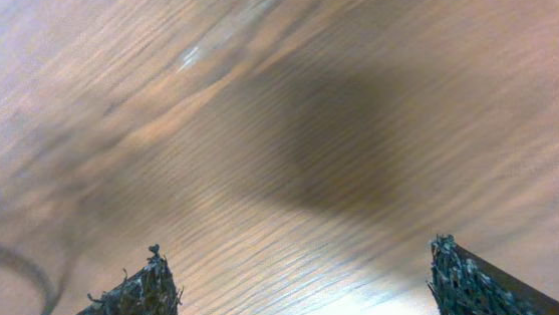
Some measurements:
In camera coordinates, pixel x=390, y=143 has a depth of 19.0 centimeters.
Seen from the camera, pixel x=455, y=42 lies at a depth of 19.0 centimeters.
From where the picture was taken, pixel x=213, y=295 is about 20.4 centimeters away.
Depth-wise, of pixel x=465, y=206 and pixel x=310, y=172, the nearer is pixel x=465, y=206.
From the viewpoint of this photo, pixel x=484, y=90 is 18.0 centimeters away.
Relative to the camera, pixel x=294, y=132 sits at a depth of 20.8 centimeters.
Pixel x=455, y=42 and pixel x=294, y=132 sit about 11.0 centimeters from each other.
